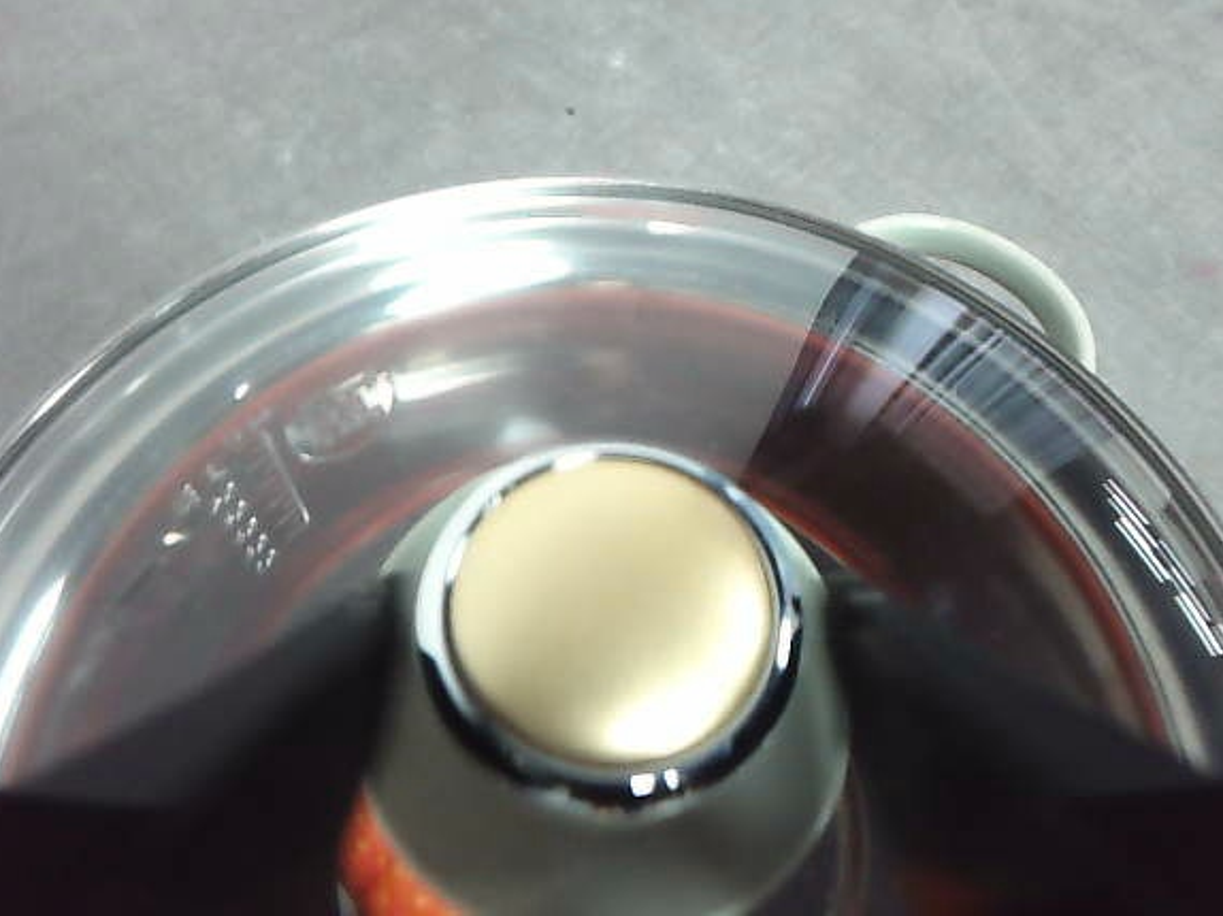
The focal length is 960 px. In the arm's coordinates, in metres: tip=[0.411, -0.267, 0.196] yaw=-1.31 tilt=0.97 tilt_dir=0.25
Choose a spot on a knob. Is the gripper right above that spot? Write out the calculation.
Knob: at (612, 623)
Going straight down, the gripper lands at: (614, 601)
Gap right in the picture ≈ 0.000 m
Gap up in the picture ≈ -0.009 m
Picture right, in the arm's axes = (cos(yaw), sin(yaw)) = (cos(-1.31), sin(-1.31)) = (0.258, -0.966)
Picture up, in the arm's axes = (-sin(yaw), cos(yaw)) = (0.966, 0.258)
Move = gap right × picture right + gap up × picture up = 0.000 × (0.258, -0.966) + (-0.009) × (0.966, 0.258) = (-0.009, -0.002) m
New position = tip + move = (0.411, -0.267) + (-0.009, -0.002) = (0.402, -0.269) m
Distance to move = √((-0.009)² + (-0.002)²) = 0.009 m
Lined up (within 0.02 m)? 0.009 < 0.02, so yes
